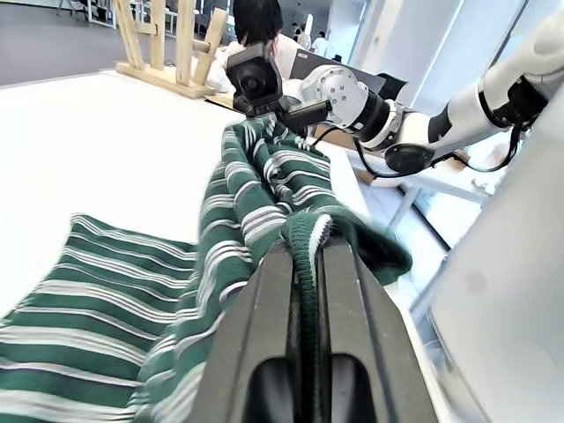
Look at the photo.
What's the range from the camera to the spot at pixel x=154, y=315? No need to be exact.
22 centimetres

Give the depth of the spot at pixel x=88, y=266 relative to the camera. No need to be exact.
24 centimetres

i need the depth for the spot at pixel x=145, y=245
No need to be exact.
28 centimetres

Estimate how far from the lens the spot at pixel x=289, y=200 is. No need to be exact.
16 centimetres

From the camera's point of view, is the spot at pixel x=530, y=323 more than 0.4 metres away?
nope

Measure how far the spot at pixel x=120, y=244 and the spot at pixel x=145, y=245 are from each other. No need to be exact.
2 centimetres

